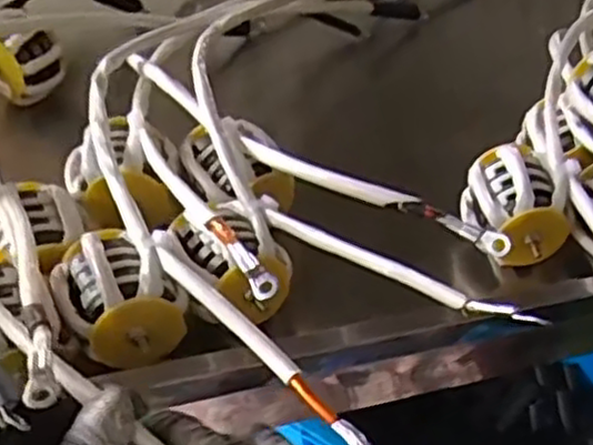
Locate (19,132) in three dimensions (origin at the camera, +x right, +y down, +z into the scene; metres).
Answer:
(-0.192, -0.059, 0.590)

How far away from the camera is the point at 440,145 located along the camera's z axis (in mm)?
544

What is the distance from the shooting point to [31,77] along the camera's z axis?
563 millimetres

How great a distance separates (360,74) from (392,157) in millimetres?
95

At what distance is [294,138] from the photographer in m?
0.591

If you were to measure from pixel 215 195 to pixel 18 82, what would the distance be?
19.7 centimetres

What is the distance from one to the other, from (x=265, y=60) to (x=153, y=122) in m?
0.185

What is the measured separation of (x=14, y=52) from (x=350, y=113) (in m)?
0.229

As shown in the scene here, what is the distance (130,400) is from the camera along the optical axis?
0.313 m

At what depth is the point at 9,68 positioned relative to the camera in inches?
21.95

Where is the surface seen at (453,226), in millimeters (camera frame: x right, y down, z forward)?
(79, 2, 376)

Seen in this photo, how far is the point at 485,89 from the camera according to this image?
573 mm

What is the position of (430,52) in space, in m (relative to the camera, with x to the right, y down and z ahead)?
(0.111, -0.135, 0.634)

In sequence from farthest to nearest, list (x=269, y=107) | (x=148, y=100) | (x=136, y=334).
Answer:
(x=269, y=107)
(x=148, y=100)
(x=136, y=334)

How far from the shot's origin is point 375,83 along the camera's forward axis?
0.613 meters

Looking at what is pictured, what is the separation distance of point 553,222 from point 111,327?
9.41 inches

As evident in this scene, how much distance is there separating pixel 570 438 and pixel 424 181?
1.221 feet

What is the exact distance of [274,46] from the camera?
2.113 feet

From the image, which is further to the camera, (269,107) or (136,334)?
(269,107)

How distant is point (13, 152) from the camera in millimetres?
590

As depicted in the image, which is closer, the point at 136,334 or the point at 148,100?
the point at 136,334

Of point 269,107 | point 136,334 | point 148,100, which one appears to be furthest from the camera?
point 269,107
